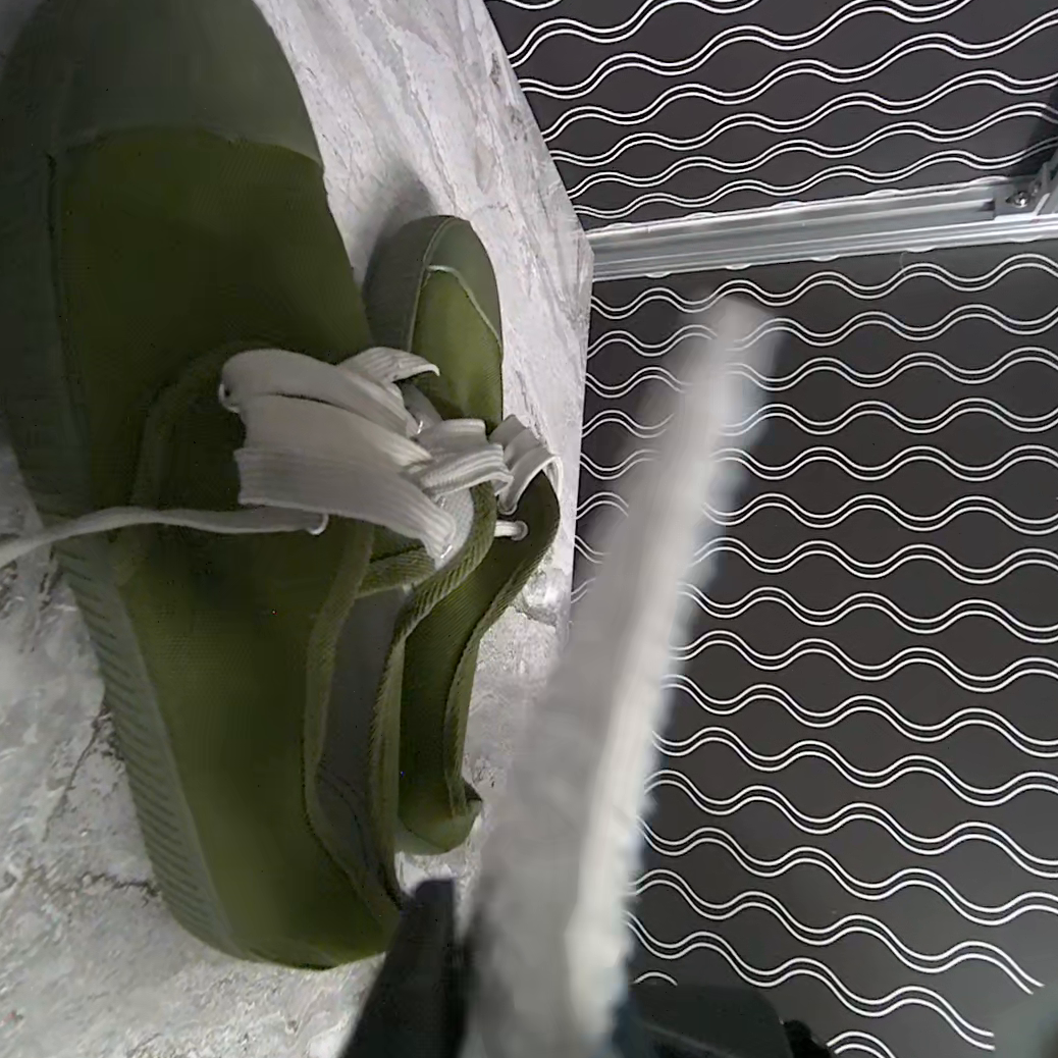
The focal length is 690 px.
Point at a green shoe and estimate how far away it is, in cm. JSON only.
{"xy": [163, 247], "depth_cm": 16.1}
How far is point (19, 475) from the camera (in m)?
0.164
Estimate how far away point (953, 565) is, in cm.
58.7
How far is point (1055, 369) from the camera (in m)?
0.584
